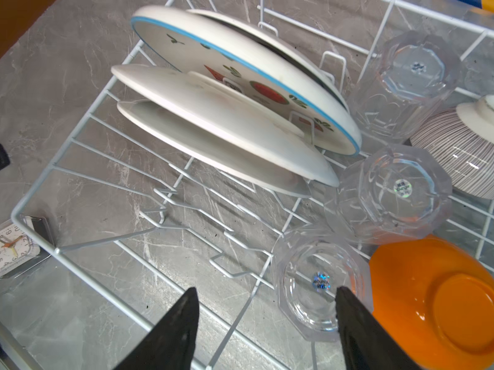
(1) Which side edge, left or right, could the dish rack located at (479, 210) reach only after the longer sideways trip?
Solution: left
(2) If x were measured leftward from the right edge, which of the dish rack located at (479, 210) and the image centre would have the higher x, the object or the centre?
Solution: the centre
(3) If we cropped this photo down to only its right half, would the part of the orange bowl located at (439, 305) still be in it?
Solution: yes
